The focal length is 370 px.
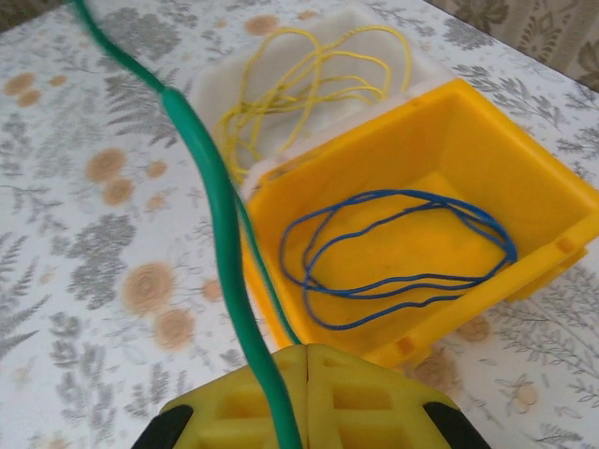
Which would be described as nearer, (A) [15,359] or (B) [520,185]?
(B) [520,185]

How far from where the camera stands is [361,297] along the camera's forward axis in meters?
0.24

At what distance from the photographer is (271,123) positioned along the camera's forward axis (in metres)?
0.33

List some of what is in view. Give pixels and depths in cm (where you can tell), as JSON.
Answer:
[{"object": "yellow bin", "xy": [487, 131], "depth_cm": 21.3}, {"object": "green cable", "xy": [217, 196]}, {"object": "tabletop", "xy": [85, 282], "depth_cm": 28.7}, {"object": "loose blue coil", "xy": [402, 195], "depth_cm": 27.4}]

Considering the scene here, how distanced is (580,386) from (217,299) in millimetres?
229

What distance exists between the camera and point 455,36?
367mm

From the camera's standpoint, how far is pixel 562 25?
30.1 centimetres

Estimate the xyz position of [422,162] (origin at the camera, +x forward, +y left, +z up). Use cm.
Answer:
(26.4, -8.7, 4.5)

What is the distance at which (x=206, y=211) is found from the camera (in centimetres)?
30.4

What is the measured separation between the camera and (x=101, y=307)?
0.27 metres

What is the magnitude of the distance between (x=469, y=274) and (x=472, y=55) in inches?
9.06

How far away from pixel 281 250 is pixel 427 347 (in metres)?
0.12

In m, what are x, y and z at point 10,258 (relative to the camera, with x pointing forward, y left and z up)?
(0.311, 0.251, -0.030)

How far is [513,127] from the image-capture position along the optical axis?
20.2 cm

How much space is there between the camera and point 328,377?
7.3cm

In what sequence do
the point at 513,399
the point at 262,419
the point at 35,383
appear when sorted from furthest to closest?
the point at 35,383
the point at 513,399
the point at 262,419

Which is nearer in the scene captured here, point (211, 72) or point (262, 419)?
point (262, 419)

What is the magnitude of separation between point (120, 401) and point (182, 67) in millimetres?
339
